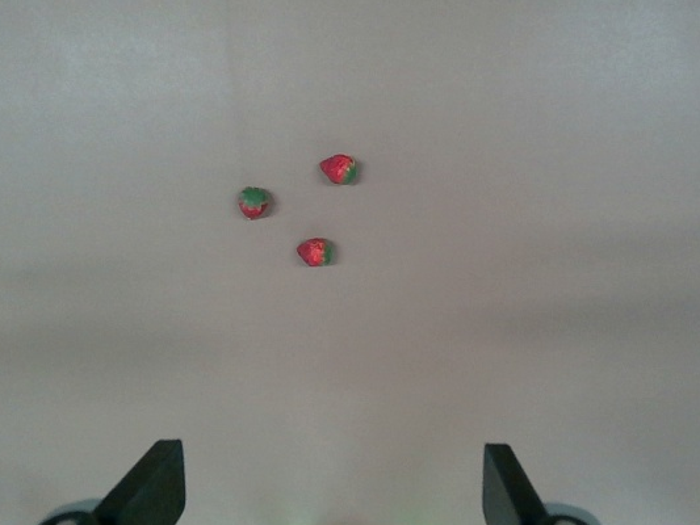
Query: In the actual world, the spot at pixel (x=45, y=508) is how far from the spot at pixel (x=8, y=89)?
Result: ~0.544 meters
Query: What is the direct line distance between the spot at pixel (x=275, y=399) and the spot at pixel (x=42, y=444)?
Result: ~0.318 meters
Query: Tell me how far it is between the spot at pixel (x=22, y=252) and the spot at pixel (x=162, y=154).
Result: ~0.210 meters
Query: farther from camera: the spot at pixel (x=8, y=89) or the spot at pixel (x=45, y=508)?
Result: the spot at pixel (x=45, y=508)
